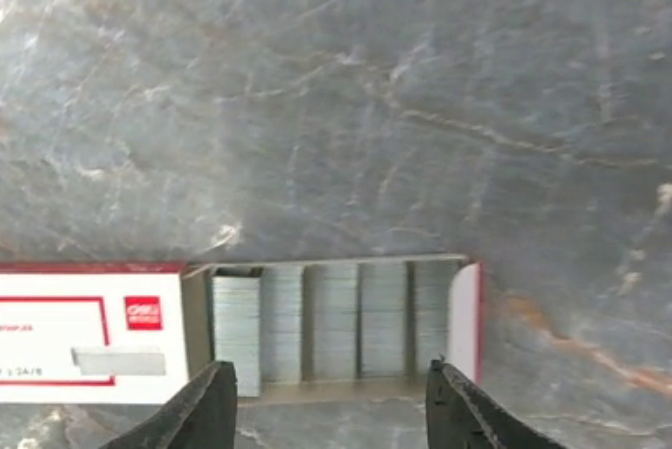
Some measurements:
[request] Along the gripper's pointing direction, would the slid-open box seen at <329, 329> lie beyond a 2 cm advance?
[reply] yes
